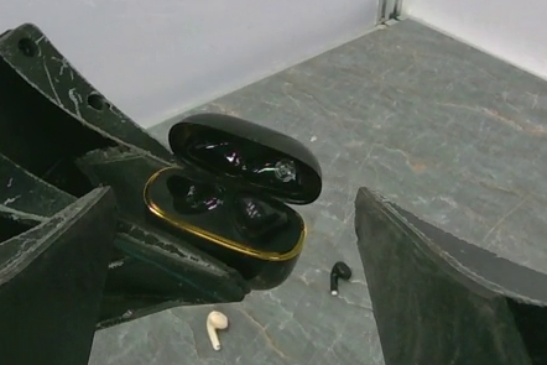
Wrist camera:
Question: From the camera's viewpoint, would 'go right of the black earbud seen at (340, 270)' be a good hint for finding the lid?
Answer: No

Question: Imagine walking toward the camera from a point far beyond both objects along its line of sight. Which would you reach second, the lid or the cream-white earbud seen at (217, 322)?
Answer: The lid

Question: Compared with the cream-white earbud seen at (217, 322), does the lid have more room between it and the photo's bottom edge?
Answer: Yes

Question: If the arm picks up objects in order from the right of the image to the left, which does it grab first, the cream-white earbud seen at (217, 322) or the black earbud seen at (340, 270)?
Answer: The black earbud

Question: Does the cream-white earbud seen at (217, 322) miss out on being the less distant of it and the lid from the lens?
Answer: Yes

